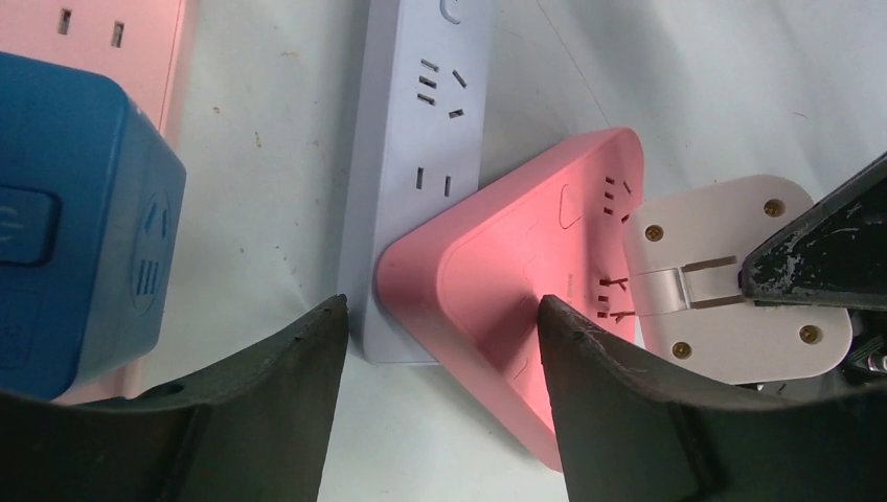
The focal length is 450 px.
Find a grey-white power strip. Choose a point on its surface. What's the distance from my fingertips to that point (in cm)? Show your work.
Where the fingertips would meet: pixel (441, 309), depth ≈ 14.9 cm
Grey-white power strip: pixel (429, 37), depth ≈ 16.4 cm
Forward = object depth - fingertip depth = 16.4 - 14.9 = 1.5 cm
Right of the fingertips ≈ -0.5 cm
Down from the fingertips ≈ -9.7 cm
Straight-line distance = √(forward² + right² + down²) = √(1.5² + (-0.5)² + (-9.7)²) = 9.8 cm
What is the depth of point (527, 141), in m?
0.214
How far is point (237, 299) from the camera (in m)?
0.165
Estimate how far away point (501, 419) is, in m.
0.169
